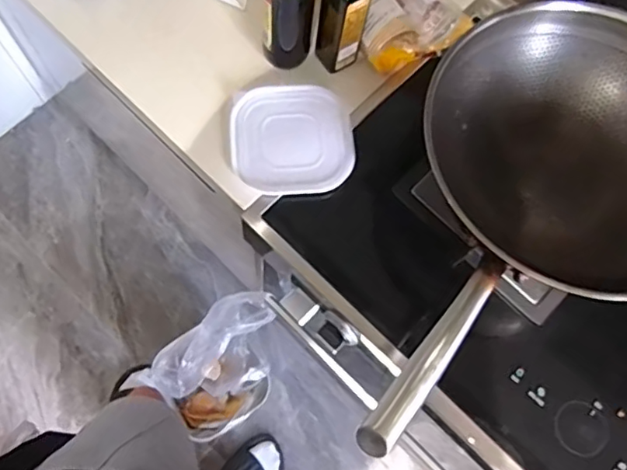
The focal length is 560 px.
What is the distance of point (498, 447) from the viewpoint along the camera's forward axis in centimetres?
65.8

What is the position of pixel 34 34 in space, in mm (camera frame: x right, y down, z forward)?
(-732, -526, 1409)

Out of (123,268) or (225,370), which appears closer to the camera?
(225,370)

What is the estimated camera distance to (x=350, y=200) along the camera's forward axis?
1008mm

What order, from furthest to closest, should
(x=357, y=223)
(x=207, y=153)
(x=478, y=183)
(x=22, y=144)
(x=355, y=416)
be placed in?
(x=22, y=144), (x=355, y=416), (x=357, y=223), (x=207, y=153), (x=478, y=183)

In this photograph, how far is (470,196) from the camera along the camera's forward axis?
0.60m

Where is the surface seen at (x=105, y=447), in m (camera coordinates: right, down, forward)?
(-0.235, 0.239, 0.630)

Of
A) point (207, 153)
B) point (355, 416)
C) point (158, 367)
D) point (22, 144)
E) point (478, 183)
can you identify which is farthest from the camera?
point (22, 144)

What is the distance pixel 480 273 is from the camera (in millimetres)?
537

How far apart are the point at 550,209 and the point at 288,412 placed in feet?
3.17

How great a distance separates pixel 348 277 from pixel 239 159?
1.202ft

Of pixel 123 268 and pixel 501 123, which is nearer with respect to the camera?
pixel 501 123

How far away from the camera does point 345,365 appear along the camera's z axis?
79.6 centimetres

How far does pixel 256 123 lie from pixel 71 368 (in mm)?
1035

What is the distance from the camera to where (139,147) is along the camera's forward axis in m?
1.57

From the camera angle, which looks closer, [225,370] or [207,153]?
[207,153]

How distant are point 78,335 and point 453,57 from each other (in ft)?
4.06

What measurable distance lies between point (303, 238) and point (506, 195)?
17.82 inches

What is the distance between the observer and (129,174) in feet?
5.48

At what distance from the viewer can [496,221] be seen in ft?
1.97

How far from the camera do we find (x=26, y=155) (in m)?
1.59

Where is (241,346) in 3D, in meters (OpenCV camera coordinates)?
(-0.152, 0.233, 1.182)

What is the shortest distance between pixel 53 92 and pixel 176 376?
3.273 ft
